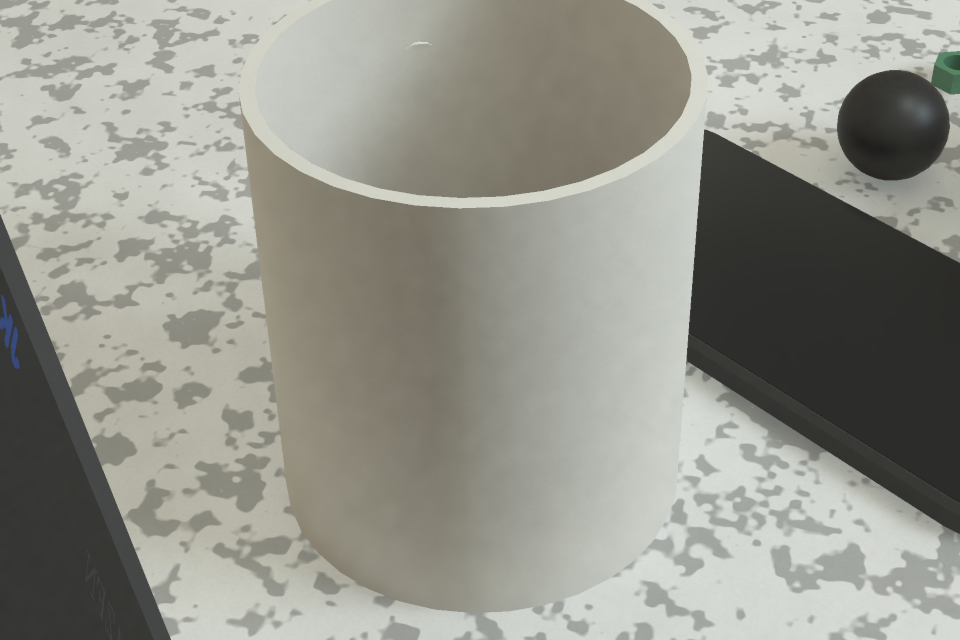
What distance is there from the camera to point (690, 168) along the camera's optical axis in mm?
311

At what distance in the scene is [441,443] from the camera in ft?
1.051

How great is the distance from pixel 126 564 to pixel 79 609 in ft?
0.102

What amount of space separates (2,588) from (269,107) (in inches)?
6.06

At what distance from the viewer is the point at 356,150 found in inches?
14.47

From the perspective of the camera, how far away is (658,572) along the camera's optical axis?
357 mm

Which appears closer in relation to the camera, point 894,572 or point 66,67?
point 894,572

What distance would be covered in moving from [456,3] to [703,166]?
12.4cm

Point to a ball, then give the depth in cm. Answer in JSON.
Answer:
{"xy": [893, 125], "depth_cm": 44.6}

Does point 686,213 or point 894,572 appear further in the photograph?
point 894,572

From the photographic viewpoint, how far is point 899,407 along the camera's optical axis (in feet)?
1.257

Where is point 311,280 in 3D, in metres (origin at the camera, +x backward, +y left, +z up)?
(-0.310, 0.030, 0.007)

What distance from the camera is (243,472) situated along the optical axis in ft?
1.254

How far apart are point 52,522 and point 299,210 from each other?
0.095 metres

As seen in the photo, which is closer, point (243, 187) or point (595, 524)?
point (595, 524)

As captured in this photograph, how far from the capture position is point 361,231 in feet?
0.966

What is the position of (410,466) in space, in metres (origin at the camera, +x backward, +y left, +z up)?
(-0.326, 0.013, -0.028)

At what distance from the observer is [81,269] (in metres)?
0.441
